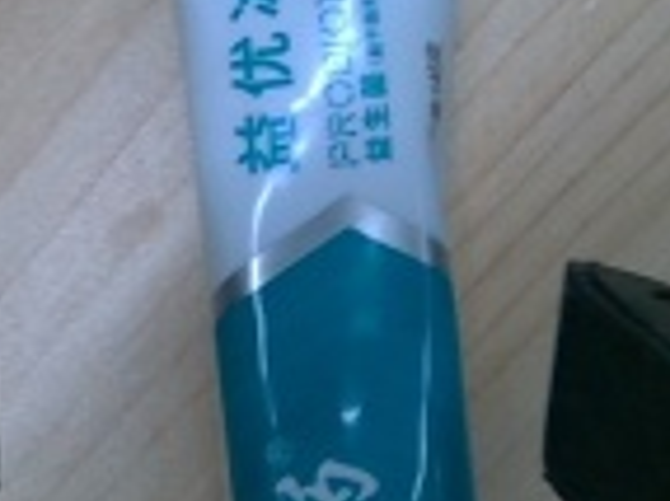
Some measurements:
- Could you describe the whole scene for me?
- A glossy tube, white at the top and teal below with a silver chevron band between, runs up the middle of a slightly blurry close-up. It lies on a pale wood-grain surface, with its printed text turned sideways. A dark, angular object pokes in at the lower right.
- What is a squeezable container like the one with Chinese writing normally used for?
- Holding and dispensing a paste or cream
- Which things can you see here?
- A white and teal tube with Chinese characters and a dark, angular object lie in view against a light wood-grain surface.
- How far into the scene is the tube near (335, 400), counting from the camera?
- 13.2 cm
